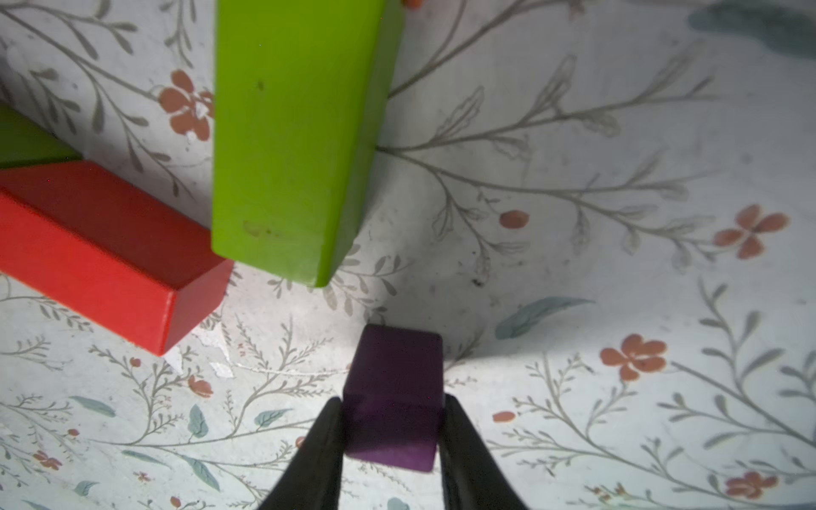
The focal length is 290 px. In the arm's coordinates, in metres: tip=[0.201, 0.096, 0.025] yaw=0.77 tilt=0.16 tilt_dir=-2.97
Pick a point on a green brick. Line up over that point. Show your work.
Green brick: pixel (290, 131)
Where the gripper would land: (397, 413)
Gap right in the picture ≈ -0.022 m
Gap up in the picture ≈ 0.081 m
Picture right, in the arm's axes = (cos(yaw), sin(yaw)) = (cos(0.77), sin(0.77)) = (0.718, 0.696)
Picture up, in the arm's axes = (-sin(yaw), cos(yaw)) = (-0.696, 0.718)
Move = gap right * picture right + gap up * picture up = -0.022 * (0.718, 0.696) + 0.081 * (-0.696, 0.718) = (-0.072, 0.043) m
Goal = tip + move = (0.201, 0.096) + (-0.072, 0.043) = (0.129, 0.139) m
Distance to move = sqrt((-0.072)^2 + 0.043^2) = 0.084 m
Lined up to begin with (within 0.02 m)? 0.084 >= 0.02, so no
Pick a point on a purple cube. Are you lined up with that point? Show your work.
Purple cube: pixel (392, 389)
Where the gripper would land: (397, 413)
Gap right in the picture ≈ -0.001 m
Gap up in the picture ≈ 0.016 m
Picture right, in the arm's axes = (cos(yaw), sin(yaw)) = (cos(0.77), sin(0.77)) = (0.718, 0.696)
Picture up, in the arm's axes = (-sin(yaw), cos(yaw)) = (-0.696, 0.718)
Move = gap right * picture right + gap up * picture up = -0.001 * (0.718, 0.696) + 0.016 * (-0.696, 0.718) = (-0.012, 0.011) m
Goal = tip + move = (0.201, 0.096) + (-0.012, 0.011) = (0.189, 0.107) m
Distance to move = sqrt((-0.012)^2 + 0.011^2) = 0.016 m
Lined up (within 0.02 m)? 0.016 < 0.02, so yes
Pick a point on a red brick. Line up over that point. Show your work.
Red brick: pixel (110, 256)
Where the gripper would land: (397, 413)
Gap right in the picture ≈ -0.079 m
Gap up in the picture ≈ 0.050 m
Picture right, in the arm's axes = (cos(yaw), sin(yaw)) = (cos(0.77), sin(0.77)) = (0.718, 0.696)
Picture up, in the arm's axes = (-sin(yaw), cos(yaw)) = (-0.696, 0.718)
Move = gap right * picture right + gap up * picture up = -0.079 * (0.718, 0.696) + 0.050 * (-0.696, 0.718) = (-0.092, -0.019) m
Goal = tip + move = (0.201, 0.096) + (-0.092, -0.019) = (0.109, 0.077) m
Distance to move = sqrt((-0.092)^2 + (-0.019)^2) = 0.094 m
Lined up to begin with (within 0.02 m)? 0.094 >= 0.02, so no
